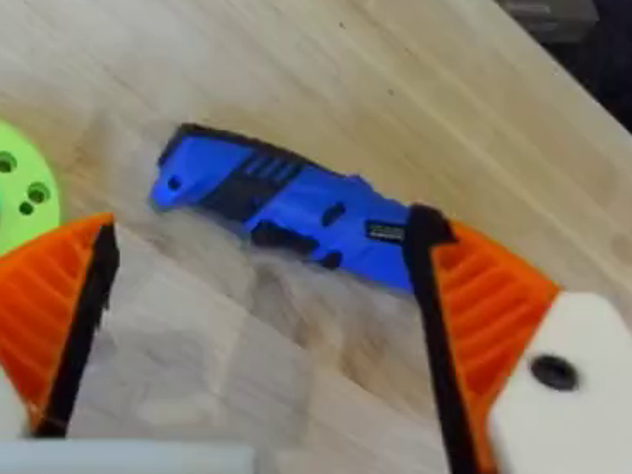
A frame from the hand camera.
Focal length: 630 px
the spot at pixel [285, 17] depth value = 37 centimeters
real distance the spot at pixel [79, 171] to the utility knife near [288, 219] = 10 centimeters
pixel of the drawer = Not in the image
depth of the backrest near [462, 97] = No backrest visible
